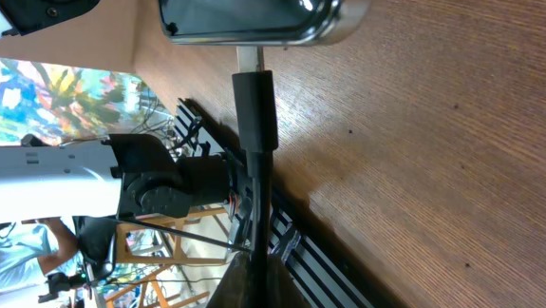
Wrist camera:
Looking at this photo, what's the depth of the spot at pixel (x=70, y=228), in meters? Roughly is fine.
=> 1.50 m.
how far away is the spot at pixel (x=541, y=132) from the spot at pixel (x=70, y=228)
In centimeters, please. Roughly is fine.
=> 180 cm.
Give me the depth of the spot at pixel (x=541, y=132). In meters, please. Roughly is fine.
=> 0.18 m.
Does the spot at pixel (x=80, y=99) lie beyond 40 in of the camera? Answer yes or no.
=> Yes.
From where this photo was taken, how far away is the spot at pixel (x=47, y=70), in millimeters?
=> 2111 mm.
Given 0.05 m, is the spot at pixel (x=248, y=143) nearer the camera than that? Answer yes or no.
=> No.
